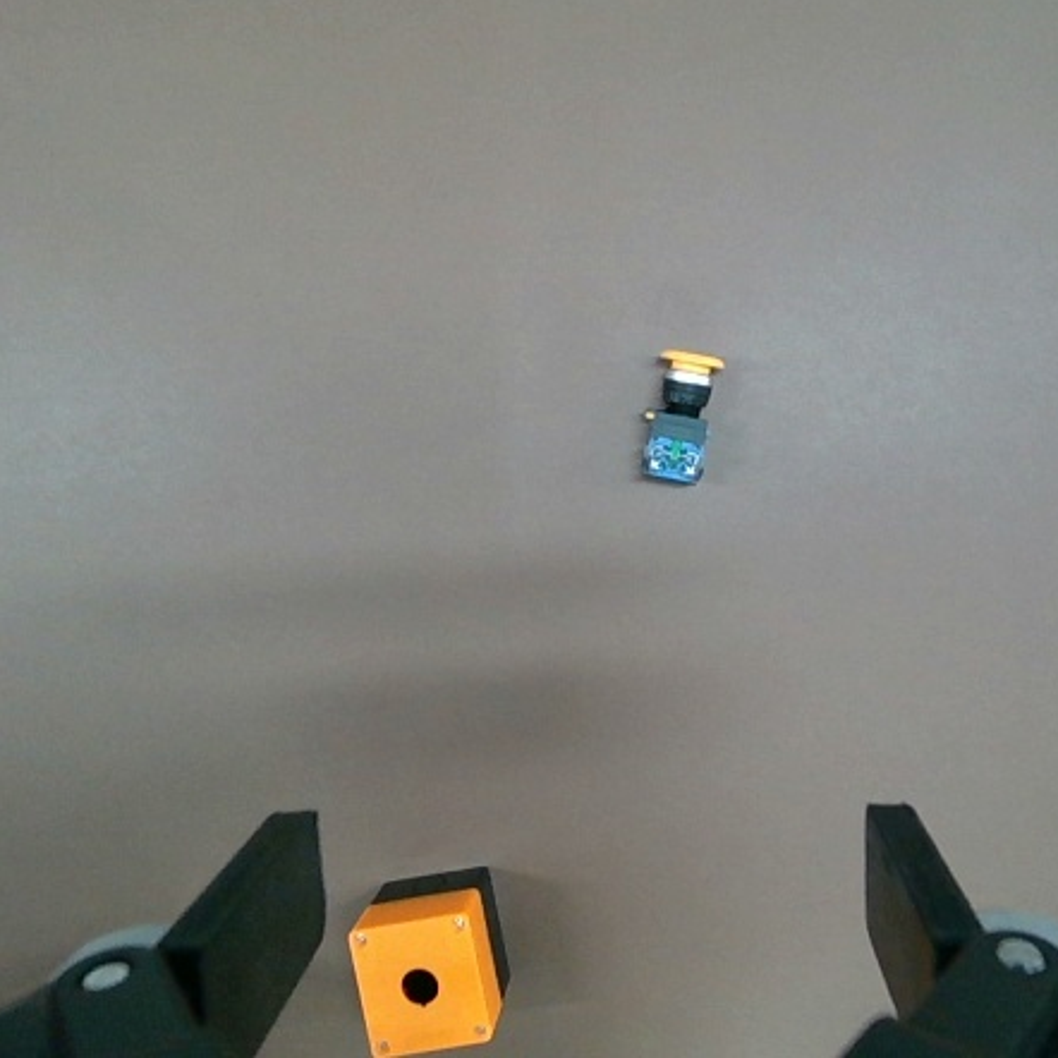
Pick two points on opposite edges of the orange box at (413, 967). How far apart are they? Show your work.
True size ≈ 8.6 cm
Edge pixels: (356, 977), (502, 953)
Apparent size = √((502 − 356)² + (977 − 953)²) = 148 px
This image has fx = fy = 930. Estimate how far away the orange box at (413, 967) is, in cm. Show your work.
Depth = focal length × true size ÷ apparent size = 930 × 8.6 ÷ 148 = 54.0 cm
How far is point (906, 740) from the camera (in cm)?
58.2
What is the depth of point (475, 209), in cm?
57.4
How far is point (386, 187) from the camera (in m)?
0.575
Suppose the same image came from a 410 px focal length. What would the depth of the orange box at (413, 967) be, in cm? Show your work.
Depth = focal length × true size ÷ apparent size = 410 × 8.6 ÷ 148 = 23.8 cm
